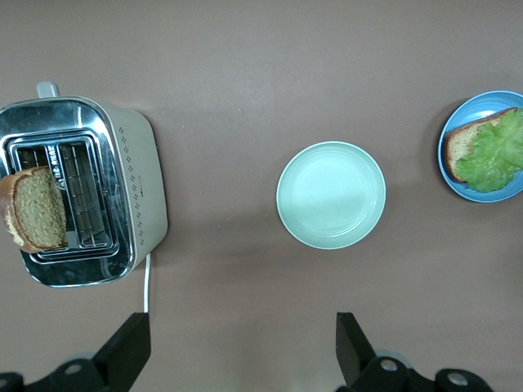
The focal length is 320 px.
Prompt: If the toaster were moved across to the opposite side of the gripper, which way would it go in the image, right or left? Format: JSON
Response: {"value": "right"}

Prompt: Would turning the camera right swing it toward or away from the toaster? Format: JSON
Response: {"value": "away from"}

